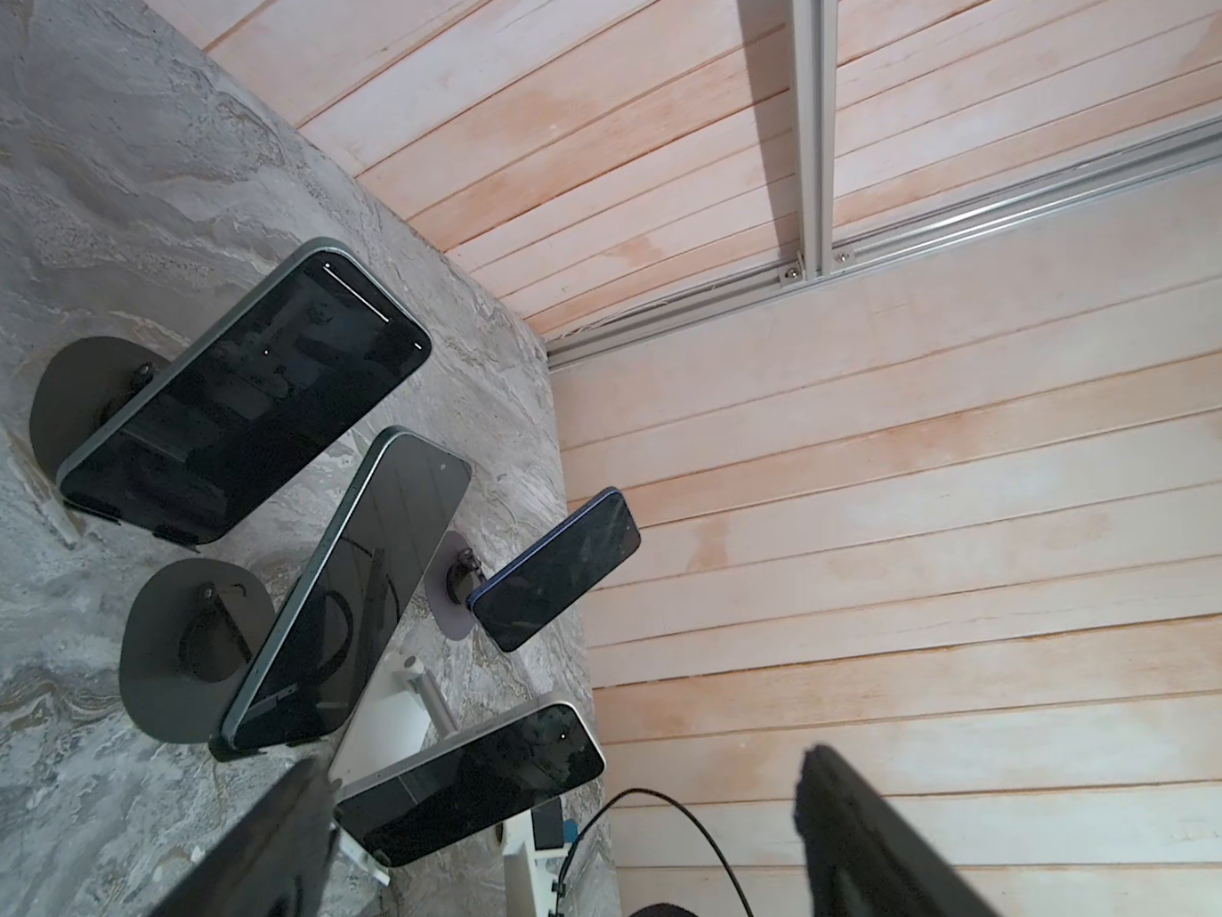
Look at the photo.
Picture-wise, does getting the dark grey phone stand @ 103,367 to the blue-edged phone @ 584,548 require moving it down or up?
down
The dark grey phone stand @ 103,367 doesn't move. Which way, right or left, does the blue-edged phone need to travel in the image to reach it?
left
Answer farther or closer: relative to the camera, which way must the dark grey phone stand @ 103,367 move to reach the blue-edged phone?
farther
